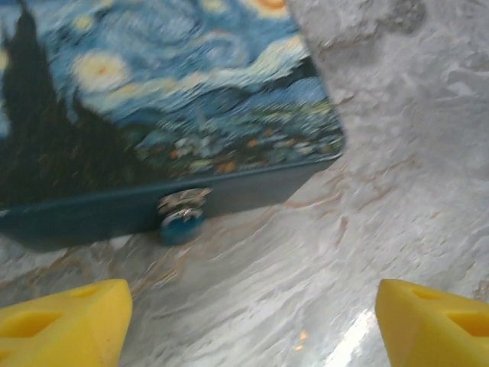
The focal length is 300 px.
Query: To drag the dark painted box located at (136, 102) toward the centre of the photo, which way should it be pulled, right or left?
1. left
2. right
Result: 2
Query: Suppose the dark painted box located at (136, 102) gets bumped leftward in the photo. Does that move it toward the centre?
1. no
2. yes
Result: 1
